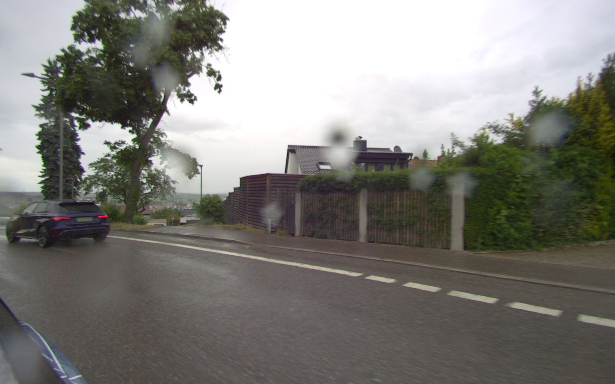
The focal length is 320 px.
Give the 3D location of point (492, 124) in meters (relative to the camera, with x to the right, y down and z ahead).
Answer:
(5.24, -1.80, 8.84)

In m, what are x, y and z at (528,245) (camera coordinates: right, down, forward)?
(5.17, 1.23, 7.32)

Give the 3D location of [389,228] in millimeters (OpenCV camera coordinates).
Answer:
(2288, 970, 8400)

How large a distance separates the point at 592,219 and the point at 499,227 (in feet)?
10.6

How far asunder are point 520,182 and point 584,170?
216 centimetres

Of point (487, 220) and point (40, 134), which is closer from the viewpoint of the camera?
point (487, 220)

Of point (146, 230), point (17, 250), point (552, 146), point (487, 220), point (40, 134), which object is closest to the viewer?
point (487, 220)

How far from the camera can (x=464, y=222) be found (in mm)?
7188

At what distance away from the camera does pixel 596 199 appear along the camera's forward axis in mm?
8262

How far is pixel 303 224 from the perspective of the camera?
34.3 feet

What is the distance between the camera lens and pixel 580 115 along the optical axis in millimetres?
8070

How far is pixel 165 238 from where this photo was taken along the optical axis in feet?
36.8

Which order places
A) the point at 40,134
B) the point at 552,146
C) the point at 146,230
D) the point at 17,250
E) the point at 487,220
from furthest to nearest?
the point at 40,134
the point at 146,230
the point at 17,250
the point at 552,146
the point at 487,220

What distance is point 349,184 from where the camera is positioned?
9.14m

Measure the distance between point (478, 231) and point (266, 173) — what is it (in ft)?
22.7

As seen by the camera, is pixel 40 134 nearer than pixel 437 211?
No

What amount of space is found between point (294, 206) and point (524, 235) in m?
6.39

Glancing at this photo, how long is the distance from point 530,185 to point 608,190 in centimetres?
293

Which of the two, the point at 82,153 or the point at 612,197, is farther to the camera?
the point at 82,153

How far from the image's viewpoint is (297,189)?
34.7 feet

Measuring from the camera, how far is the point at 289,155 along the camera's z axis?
1158 inches

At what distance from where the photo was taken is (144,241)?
406 inches

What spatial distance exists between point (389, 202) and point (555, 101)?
560cm
